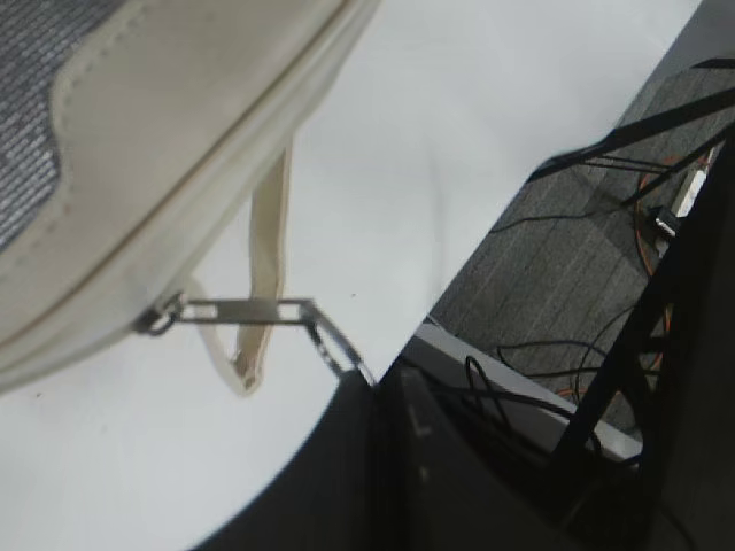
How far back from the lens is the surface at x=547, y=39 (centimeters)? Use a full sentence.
The distance from the camera to the surface at x=547, y=39 is 31.5 cm.
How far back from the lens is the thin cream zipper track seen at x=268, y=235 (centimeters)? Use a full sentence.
The distance from the camera to the thin cream zipper track seen at x=268, y=235 is 24.4 cm.
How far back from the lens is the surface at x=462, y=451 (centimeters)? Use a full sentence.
The distance from the camera to the surface at x=462, y=451 is 8.5 cm.
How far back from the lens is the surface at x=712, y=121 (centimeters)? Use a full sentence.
The distance from the camera to the surface at x=712, y=121 is 134.2 cm.
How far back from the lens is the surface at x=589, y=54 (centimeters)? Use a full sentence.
The distance from the camera to the surface at x=589, y=54 is 32.7 cm.
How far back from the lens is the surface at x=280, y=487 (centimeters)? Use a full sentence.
The distance from the camera to the surface at x=280, y=487 is 7.6 cm.
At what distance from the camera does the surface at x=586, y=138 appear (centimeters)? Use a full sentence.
In this image, the depth of the surface at x=586, y=138 is roughly 32.3 cm.
